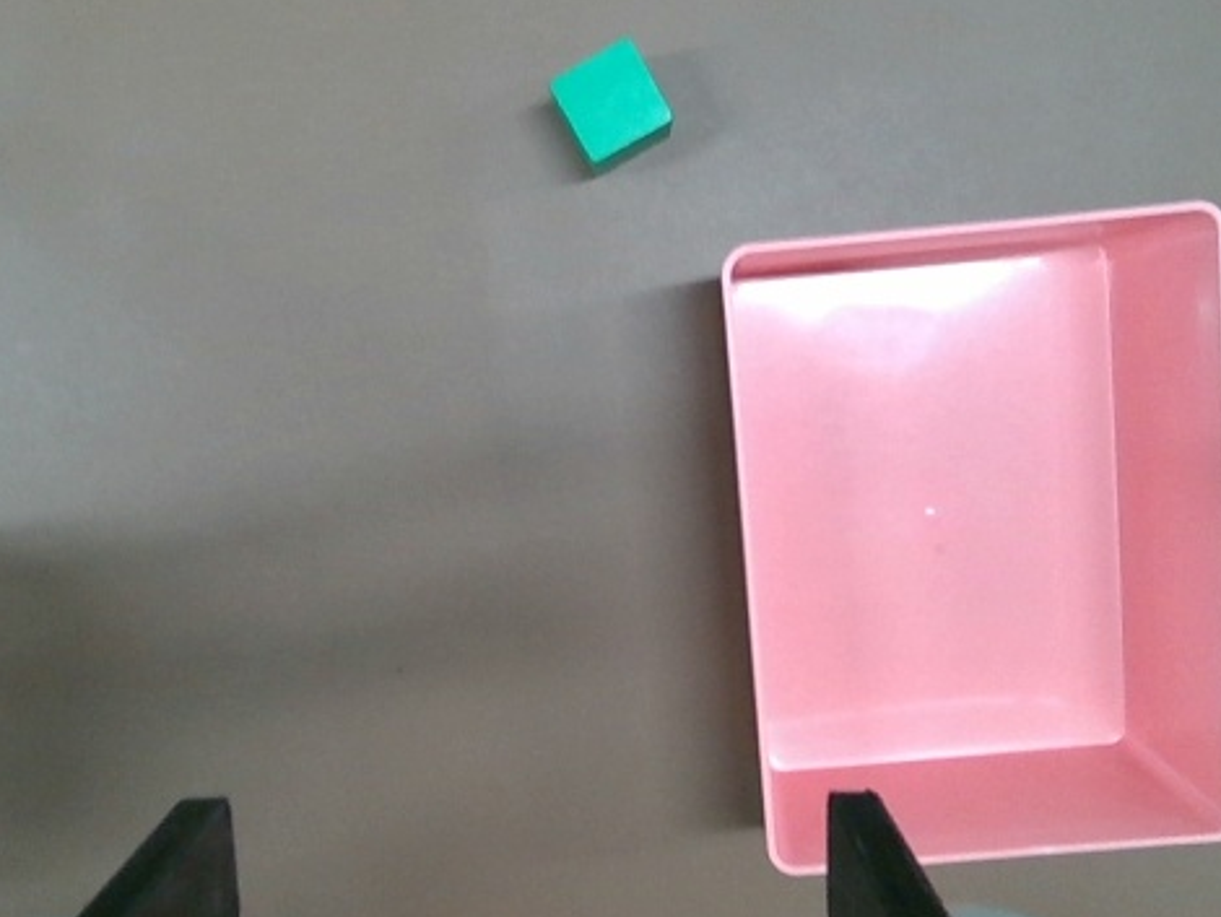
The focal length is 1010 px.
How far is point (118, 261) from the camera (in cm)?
59.5
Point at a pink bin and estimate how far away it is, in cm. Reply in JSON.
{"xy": [988, 411], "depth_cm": 58.7}
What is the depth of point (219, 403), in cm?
60.3
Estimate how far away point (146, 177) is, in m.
0.59
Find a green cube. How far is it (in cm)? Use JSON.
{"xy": [611, 102], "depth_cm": 53.3}
